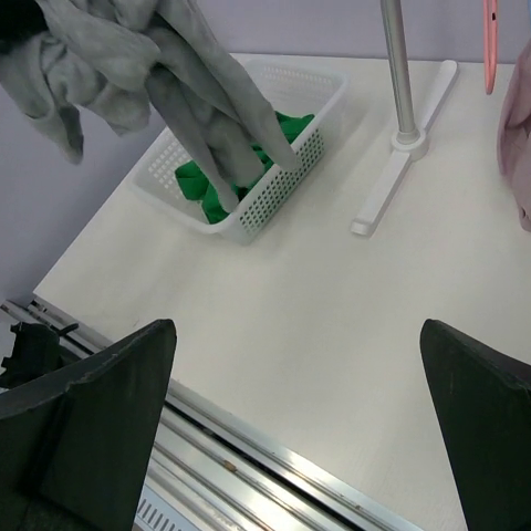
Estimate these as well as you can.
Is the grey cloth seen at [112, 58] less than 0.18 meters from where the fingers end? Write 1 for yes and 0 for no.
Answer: 0
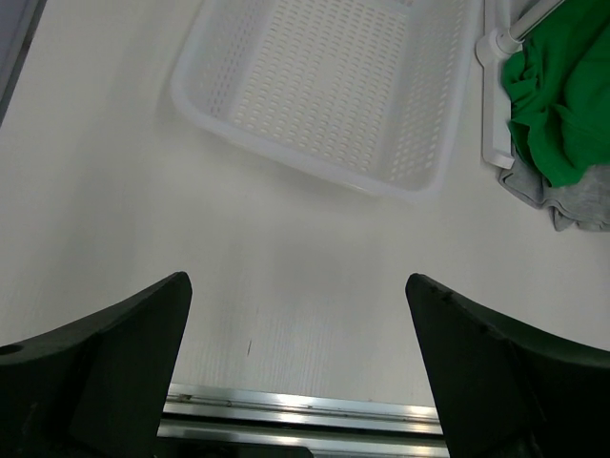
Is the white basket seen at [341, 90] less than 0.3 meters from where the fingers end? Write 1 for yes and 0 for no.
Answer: 0
